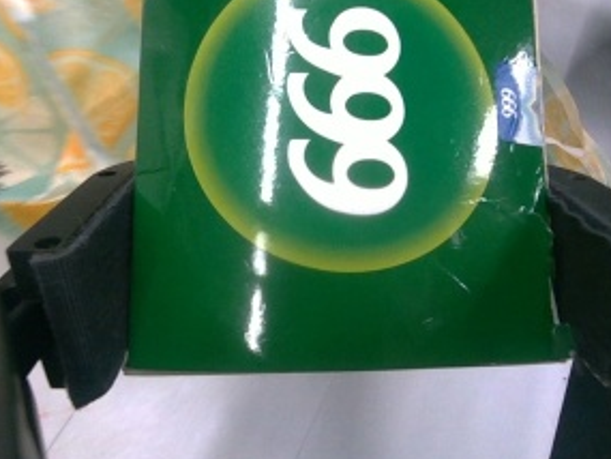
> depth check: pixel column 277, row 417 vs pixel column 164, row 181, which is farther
Pixel column 277, row 417
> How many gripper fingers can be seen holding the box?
Two
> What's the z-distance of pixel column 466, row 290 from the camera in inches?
3 inches
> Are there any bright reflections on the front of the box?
Yes, there are bright white streaks of glare on its glossy surface.
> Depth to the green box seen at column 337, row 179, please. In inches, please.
3 inches
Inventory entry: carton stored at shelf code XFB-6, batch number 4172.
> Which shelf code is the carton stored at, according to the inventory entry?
XFB-6
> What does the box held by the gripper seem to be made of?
Glossy printed cardboard
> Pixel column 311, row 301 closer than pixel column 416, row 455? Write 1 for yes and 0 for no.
1
